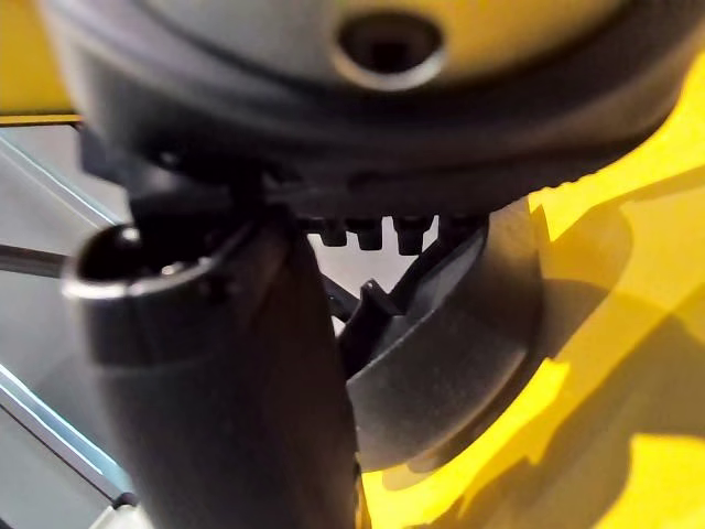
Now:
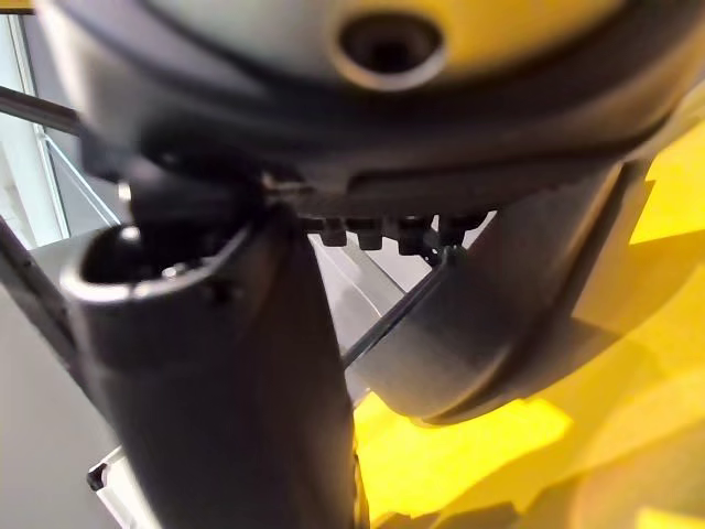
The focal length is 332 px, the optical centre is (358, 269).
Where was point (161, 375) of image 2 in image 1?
on the gripper
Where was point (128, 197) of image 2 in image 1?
on the gripper
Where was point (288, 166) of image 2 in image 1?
on the gripper
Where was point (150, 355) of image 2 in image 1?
on the gripper
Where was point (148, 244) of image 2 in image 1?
on the gripper
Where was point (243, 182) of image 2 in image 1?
on the gripper
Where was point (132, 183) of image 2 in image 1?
on the gripper
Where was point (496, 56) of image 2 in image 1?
on the gripper
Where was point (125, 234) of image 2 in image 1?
on the gripper
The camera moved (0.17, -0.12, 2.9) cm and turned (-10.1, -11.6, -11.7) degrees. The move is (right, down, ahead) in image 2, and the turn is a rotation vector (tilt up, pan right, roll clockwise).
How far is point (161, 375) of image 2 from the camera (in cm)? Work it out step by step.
In image 1: it moves with the camera, so can't triangulate
Estimated depth ≈ 4.8 cm
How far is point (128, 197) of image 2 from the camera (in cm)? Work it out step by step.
In image 1: it moves with the camera, so can't triangulate
Estimated depth ≈ 5.8 cm
